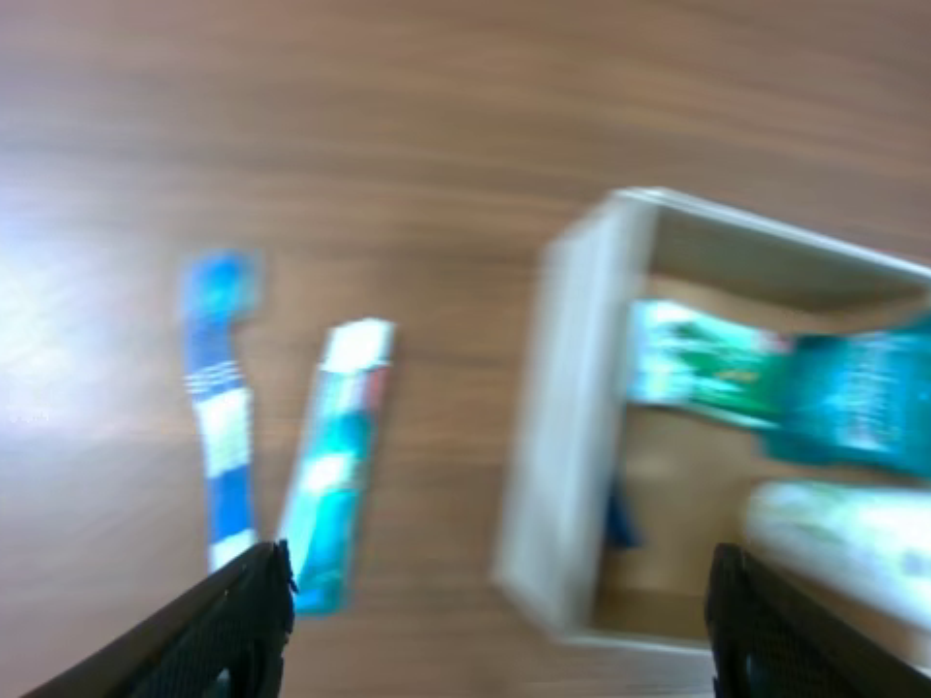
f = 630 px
**Question:** Comparing the container at (561, 427) with the toothbrush at (222, 415), which one lies closer to the fingertips of the gripper?
**Answer:** the container

**Question:** The container at (561, 427): which way does the toothpaste tube at (338, 466) have to move to get there, right or left?
**Answer:** right

